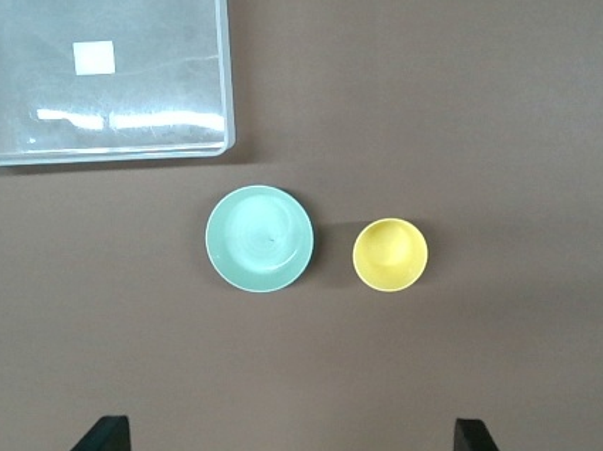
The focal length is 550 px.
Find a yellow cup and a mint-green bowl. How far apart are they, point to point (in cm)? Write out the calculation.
Yellow cup: pixel (392, 254), depth ≈ 63.2 cm
Mint-green bowl: pixel (261, 240), depth ≈ 65.0 cm
Gap in the image plane ≈ 15.3 cm
Depth gap = 65.0 − 63.2 = 1.8 cm
Total distance = √(gap in the image plane² + depth gap²) = √(15.3² + 1.8²) = 15.4 cm
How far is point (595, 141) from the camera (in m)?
0.633
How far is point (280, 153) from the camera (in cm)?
63.8
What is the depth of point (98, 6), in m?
0.611
